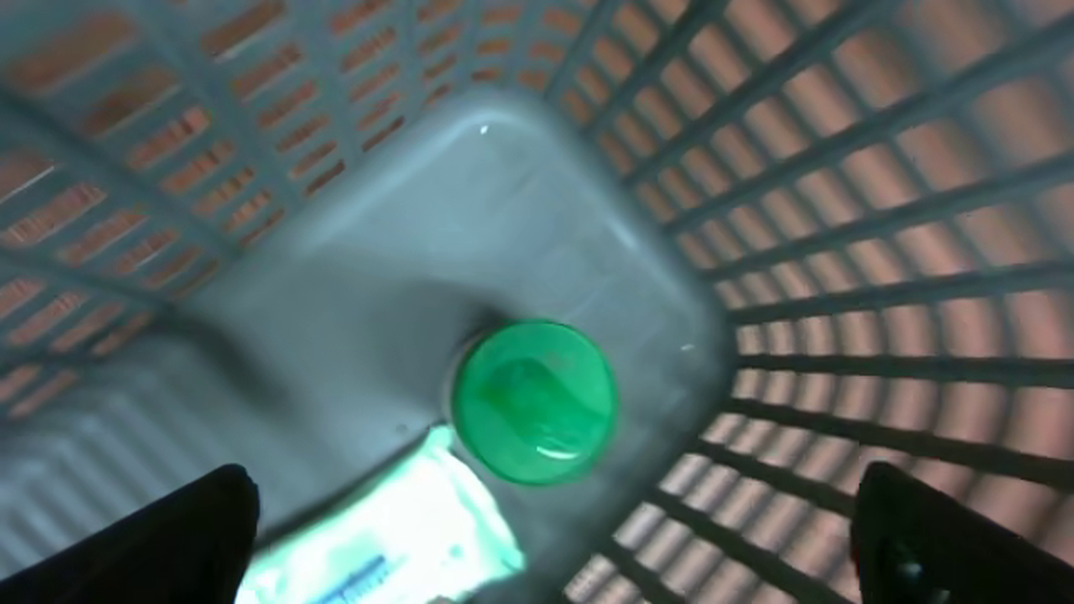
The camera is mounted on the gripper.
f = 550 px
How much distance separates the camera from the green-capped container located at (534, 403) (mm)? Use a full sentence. The green-capped container located at (534, 403) has a depth from the camera of 177 millimeters.
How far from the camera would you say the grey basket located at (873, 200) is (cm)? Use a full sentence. The estimated depth of the grey basket located at (873, 200) from the camera is 20.6 centimeters.
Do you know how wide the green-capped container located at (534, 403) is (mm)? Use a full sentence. Edge to edge, the green-capped container located at (534, 403) spans 55 millimeters.
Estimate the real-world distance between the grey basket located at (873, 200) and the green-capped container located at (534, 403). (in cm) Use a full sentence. The segment joining the grey basket located at (873, 200) and the green-capped container located at (534, 403) has a length of 15.0 centimeters.
